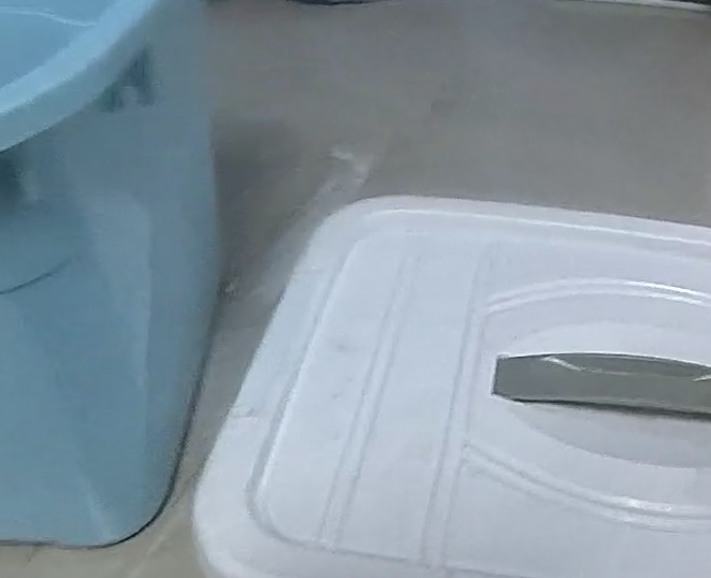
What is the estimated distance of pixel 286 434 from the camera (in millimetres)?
287

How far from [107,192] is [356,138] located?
30.5 centimetres

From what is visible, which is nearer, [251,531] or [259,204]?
[251,531]

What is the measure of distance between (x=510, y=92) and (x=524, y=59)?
0.230ft

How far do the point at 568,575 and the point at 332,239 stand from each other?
0.201 m

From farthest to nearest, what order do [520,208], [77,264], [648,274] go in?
[520,208] → [648,274] → [77,264]

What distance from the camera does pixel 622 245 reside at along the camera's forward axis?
1.209 feet

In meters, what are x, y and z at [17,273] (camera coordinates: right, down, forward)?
(-0.083, -0.006, 0.187)

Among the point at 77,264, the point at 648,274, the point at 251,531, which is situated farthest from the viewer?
the point at 648,274

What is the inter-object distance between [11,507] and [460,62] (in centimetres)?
46.9

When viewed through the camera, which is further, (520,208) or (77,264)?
(520,208)

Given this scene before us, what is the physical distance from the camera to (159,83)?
241 millimetres

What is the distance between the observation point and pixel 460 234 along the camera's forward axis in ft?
1.257

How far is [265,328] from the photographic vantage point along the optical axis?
35.7 cm

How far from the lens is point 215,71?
616 mm

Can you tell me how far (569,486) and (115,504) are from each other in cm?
15.5

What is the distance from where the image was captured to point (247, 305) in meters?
0.371

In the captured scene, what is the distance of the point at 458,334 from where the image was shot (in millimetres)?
328

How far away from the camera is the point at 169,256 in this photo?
0.280m

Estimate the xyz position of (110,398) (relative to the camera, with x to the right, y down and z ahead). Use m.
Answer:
(-0.074, 0.031, 0.233)

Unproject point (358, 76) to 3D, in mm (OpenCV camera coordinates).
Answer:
(0, -157, 582)

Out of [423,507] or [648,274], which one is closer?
[423,507]

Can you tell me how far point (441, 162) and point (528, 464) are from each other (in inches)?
9.46
